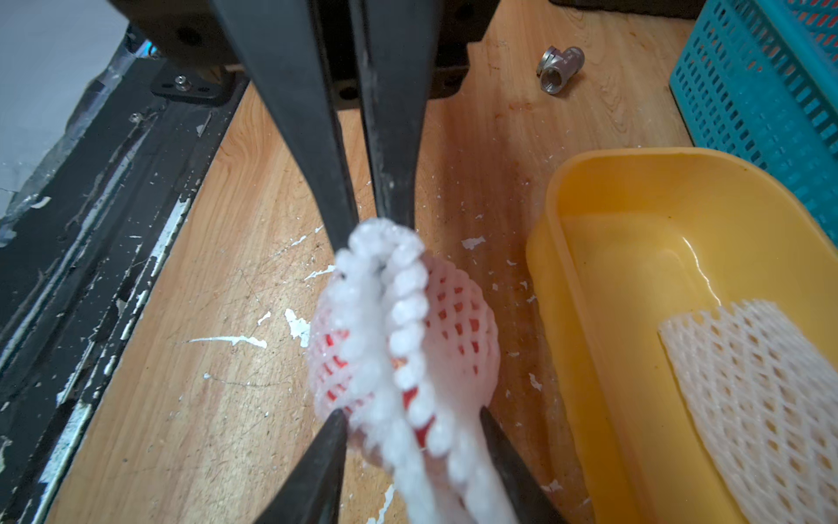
Input: After turning this image 90 degrees to the left, is the blue basket @ (755,75) in the bottom or top half?
Output: top
Input: Suppose the blue basket @ (755,75) gets flicked horizontally so it crosses the whole picture before leaving. Does it go right or left?
Output: left
